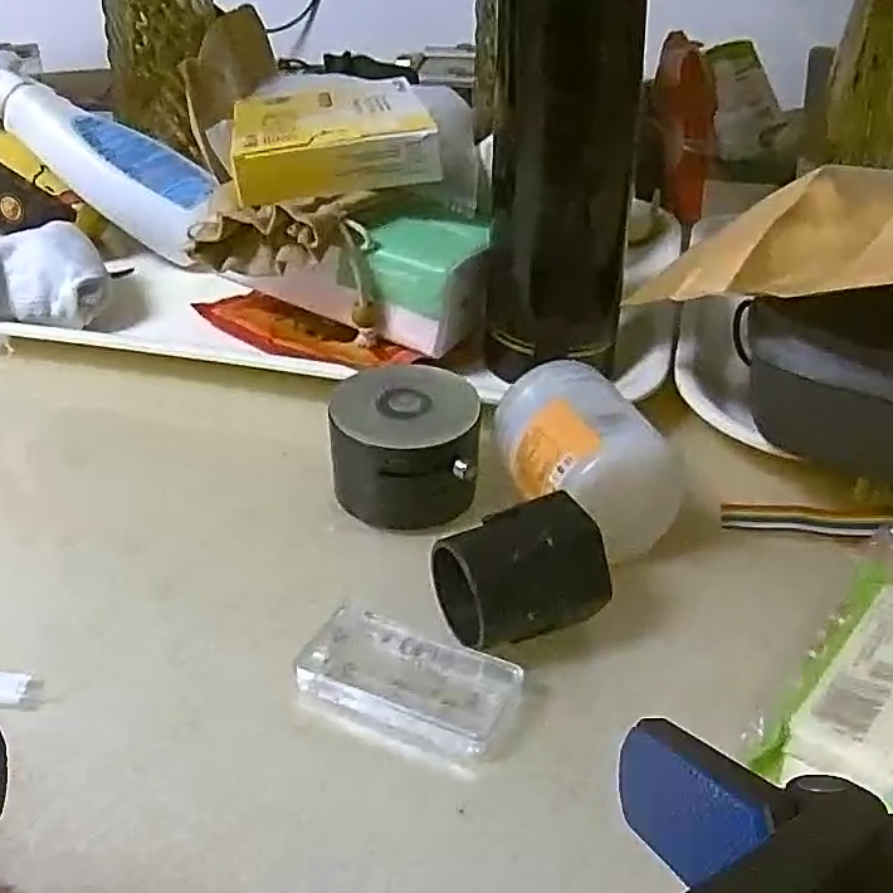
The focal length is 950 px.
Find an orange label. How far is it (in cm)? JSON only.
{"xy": [555, 439], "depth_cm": 32.3}
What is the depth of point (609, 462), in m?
0.306
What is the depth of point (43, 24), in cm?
117.8
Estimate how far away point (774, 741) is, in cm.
22.8
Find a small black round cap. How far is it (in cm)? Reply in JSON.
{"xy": [520, 576], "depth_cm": 28.5}
